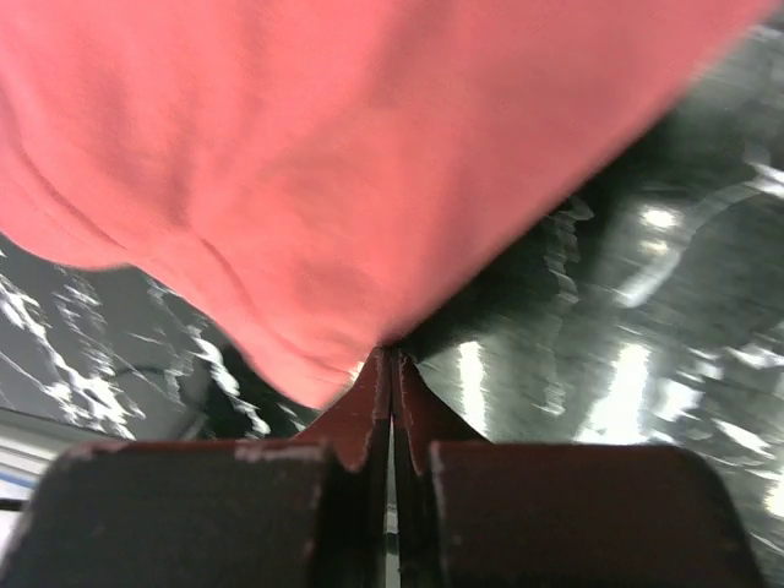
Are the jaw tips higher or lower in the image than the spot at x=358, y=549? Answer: The jaw tips are higher in the image.
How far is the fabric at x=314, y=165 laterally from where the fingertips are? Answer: I'd say 1.8 cm to the left.
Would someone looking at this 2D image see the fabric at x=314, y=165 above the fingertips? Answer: Yes.
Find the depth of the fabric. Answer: 11.5 cm from the camera.
